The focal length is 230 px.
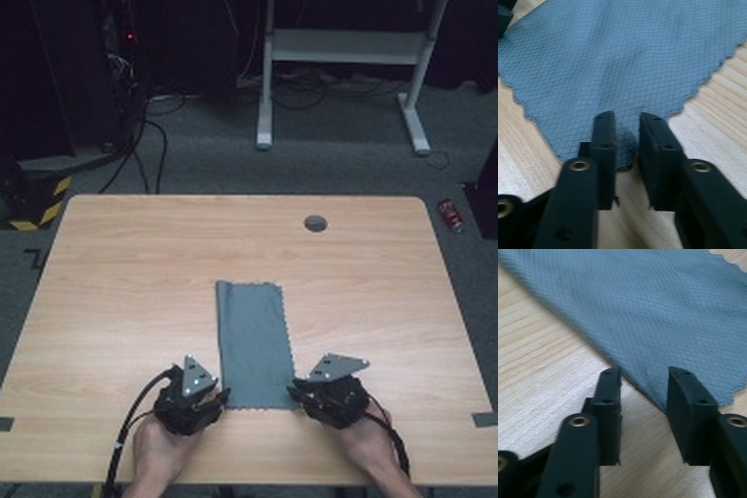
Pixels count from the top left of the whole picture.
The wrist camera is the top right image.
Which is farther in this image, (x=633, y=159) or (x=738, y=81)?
(x=738, y=81)

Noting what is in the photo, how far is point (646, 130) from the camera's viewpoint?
86 millimetres

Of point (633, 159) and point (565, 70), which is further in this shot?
point (565, 70)

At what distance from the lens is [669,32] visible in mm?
152

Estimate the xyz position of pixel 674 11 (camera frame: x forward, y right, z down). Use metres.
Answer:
(0.163, 0.037, -0.081)

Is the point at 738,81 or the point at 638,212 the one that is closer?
the point at 638,212

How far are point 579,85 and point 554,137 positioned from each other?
3.5 cm

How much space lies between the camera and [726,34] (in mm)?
152

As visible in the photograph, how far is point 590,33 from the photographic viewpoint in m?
0.15

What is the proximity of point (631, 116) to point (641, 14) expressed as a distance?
91 mm

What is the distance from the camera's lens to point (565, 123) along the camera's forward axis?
0.389ft

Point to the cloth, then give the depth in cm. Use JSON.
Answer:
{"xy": [622, 57], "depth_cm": 14.1}

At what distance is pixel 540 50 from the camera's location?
142 mm

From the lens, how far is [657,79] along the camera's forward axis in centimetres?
13.4

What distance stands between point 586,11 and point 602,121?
10.9 centimetres

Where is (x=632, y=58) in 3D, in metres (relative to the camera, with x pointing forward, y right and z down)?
(0.141, 0.006, -0.041)

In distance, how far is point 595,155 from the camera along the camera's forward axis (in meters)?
0.07

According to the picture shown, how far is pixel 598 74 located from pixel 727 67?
7.8 centimetres
